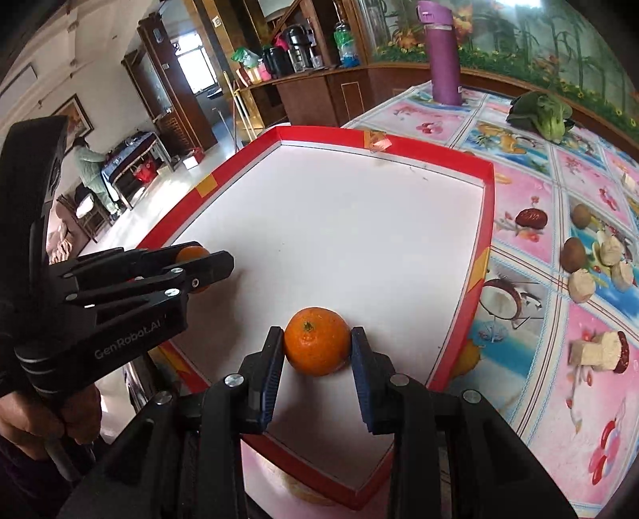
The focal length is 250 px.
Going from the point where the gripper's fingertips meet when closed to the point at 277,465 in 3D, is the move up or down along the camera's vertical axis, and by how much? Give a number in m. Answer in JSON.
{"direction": "down", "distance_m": 0.048}

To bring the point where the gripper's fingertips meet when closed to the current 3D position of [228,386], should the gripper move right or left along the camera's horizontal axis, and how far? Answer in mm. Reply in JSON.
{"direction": "left", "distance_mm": 31}

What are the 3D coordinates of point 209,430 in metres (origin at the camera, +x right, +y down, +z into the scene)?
(-0.029, 0.043, 0.052)

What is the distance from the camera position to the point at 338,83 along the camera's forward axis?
108.8cm

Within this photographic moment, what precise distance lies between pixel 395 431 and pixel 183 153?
4.360 meters

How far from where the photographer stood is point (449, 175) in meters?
0.198

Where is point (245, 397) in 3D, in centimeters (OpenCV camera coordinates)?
(-2.4, 4.3, 7.2)

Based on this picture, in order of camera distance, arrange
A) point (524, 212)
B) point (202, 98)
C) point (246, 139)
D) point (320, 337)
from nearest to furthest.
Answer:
point (320, 337) → point (524, 212) → point (246, 139) → point (202, 98)

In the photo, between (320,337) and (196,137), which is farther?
(196,137)

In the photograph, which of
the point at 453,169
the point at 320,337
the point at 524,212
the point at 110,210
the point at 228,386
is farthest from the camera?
the point at 110,210

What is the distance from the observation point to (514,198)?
0.168 meters

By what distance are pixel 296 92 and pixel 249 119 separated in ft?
2.300

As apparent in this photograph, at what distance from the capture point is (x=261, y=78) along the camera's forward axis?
1.295 metres

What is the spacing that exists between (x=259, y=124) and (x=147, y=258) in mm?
2069

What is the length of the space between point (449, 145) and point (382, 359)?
27.7 centimetres

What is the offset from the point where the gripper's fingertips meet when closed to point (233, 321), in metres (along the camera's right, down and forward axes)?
(-0.056, -0.003, 0.022)

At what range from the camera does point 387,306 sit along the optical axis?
13.9 centimetres

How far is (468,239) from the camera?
0.154 metres

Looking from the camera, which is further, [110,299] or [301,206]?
[301,206]

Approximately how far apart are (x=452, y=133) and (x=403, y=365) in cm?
31.3

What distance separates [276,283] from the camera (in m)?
0.164

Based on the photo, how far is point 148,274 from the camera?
13.9cm

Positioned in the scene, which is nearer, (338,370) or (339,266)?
(338,370)

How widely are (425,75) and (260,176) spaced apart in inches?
47.30

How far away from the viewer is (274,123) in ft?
5.872

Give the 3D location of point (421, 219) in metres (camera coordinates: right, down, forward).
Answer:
(0.080, -0.038, 0.173)

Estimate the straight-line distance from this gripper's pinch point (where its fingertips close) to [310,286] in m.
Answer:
0.038
